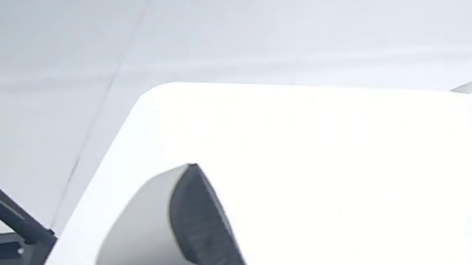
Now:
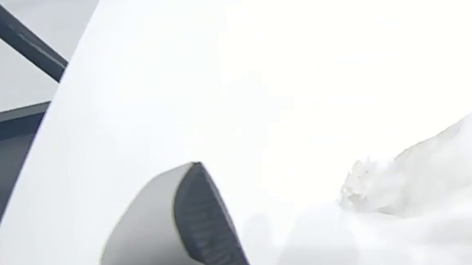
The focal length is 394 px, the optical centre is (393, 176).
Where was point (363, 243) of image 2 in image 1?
out of view
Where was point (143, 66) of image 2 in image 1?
out of view
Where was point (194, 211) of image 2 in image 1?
on the gripper
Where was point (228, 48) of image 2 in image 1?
out of view
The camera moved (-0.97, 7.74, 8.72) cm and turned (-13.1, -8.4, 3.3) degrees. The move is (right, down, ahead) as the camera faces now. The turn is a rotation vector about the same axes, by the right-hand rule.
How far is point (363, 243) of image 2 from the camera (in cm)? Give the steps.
Same point in image 1: out of view, so can't triangulate
Depth by eye ≈ 16.0 cm
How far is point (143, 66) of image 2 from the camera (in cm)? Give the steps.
Same point in image 1: out of view, so can't triangulate
Depth by eye ≈ 21.5 cm
